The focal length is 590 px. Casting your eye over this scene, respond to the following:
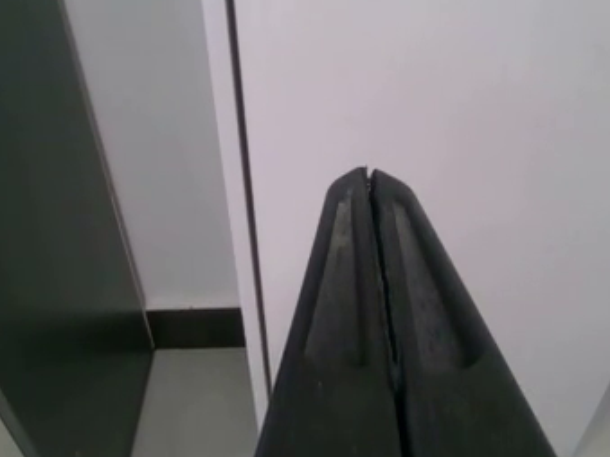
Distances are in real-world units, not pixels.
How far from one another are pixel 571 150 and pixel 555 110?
26 mm

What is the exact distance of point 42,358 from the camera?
445 mm

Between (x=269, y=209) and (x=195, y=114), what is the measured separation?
27.9 cm

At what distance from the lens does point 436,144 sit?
0.904 feet

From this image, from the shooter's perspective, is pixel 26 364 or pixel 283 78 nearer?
pixel 283 78

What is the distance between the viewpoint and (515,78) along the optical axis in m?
0.253

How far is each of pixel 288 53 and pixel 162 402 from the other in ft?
1.771

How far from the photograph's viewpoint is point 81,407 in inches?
20.29

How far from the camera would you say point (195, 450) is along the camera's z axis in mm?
638

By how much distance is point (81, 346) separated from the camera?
517mm

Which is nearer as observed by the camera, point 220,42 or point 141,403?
point 220,42

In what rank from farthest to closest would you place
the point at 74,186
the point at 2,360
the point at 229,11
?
the point at 74,186, the point at 2,360, the point at 229,11

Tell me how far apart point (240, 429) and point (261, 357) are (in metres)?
0.319

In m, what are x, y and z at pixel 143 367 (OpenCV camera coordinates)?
(-0.186, 0.160, 0.690)

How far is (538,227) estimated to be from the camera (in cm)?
31.0

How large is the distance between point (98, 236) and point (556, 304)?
405 mm

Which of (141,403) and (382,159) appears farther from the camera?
(141,403)

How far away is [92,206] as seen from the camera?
549 mm

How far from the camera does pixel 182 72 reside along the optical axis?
52.2 centimetres

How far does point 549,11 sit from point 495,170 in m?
0.079

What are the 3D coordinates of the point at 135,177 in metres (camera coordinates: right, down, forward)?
(-0.168, -0.052, 0.591)

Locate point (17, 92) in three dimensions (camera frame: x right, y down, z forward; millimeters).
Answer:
(-199, -94, 410)

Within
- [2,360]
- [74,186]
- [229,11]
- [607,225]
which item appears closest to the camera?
[229,11]
